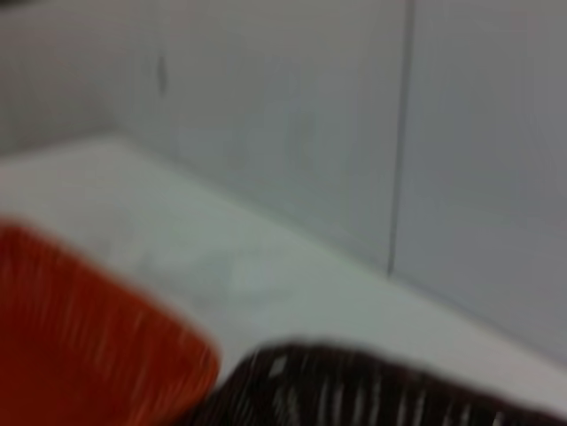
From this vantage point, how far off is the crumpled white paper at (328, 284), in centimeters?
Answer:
I don't see any crumpled white paper in this image.
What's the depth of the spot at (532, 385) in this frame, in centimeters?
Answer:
42.9 cm.
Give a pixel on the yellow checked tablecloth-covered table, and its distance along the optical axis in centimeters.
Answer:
No yellow checked tablecloth-covered table in view, so I can't say.
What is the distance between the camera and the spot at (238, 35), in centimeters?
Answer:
59.3 cm.
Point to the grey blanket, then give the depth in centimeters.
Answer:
The camera can't see the grey blanket from here.
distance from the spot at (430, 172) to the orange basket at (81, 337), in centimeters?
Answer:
32.1 cm.
